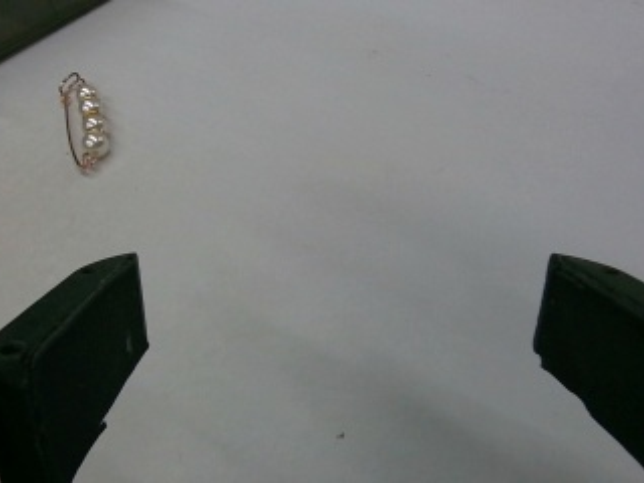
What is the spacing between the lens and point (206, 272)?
159 millimetres

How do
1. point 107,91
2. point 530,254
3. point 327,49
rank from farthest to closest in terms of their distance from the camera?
point 327,49
point 107,91
point 530,254

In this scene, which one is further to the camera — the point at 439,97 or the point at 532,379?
the point at 439,97

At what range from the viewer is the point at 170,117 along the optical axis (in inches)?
8.49

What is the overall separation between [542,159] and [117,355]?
0.188 m

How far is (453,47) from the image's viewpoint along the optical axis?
0.837ft

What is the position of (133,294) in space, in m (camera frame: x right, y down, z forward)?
(-0.037, 0.010, 0.083)

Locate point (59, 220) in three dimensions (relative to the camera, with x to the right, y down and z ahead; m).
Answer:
(-0.108, -0.009, 0.174)

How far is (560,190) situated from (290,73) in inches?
5.75

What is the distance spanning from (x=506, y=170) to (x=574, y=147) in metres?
0.037

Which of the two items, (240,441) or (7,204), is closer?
(240,441)

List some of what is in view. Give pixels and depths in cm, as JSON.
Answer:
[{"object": "pearl pin", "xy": [87, 123], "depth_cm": 20.5}]

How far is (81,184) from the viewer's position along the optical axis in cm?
18.7

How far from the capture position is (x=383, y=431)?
0.126 metres

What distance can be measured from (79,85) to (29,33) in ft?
0.228

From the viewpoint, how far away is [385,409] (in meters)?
0.130

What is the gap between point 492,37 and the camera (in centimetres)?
26.1

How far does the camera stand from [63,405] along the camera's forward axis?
0.204ft
